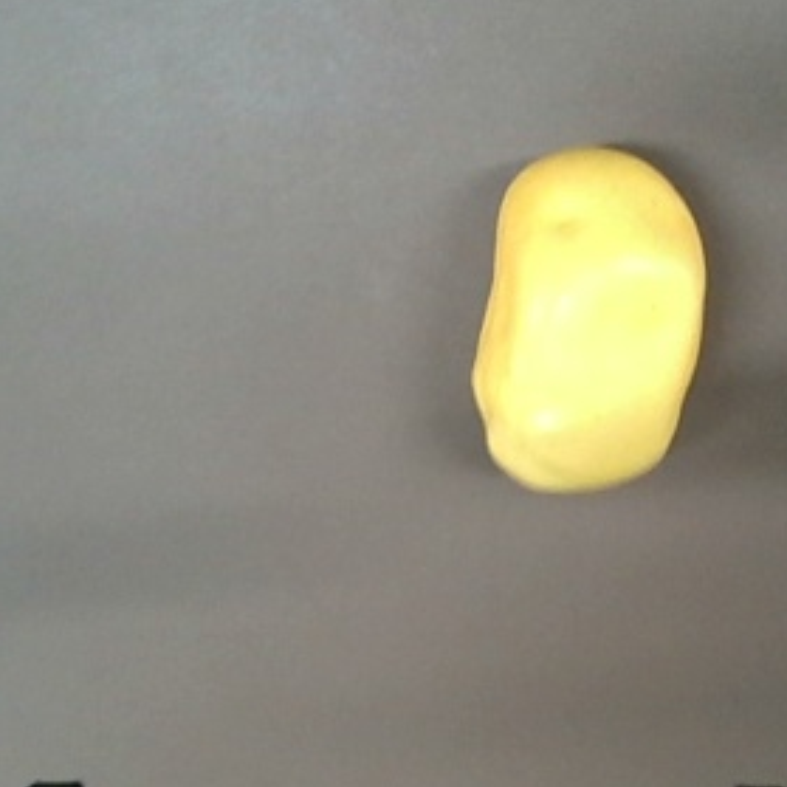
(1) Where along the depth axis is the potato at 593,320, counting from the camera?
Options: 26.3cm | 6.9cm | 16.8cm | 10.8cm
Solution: 26.3cm
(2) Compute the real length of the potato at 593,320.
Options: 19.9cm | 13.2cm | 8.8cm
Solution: 8.8cm
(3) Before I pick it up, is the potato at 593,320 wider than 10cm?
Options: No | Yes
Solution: No
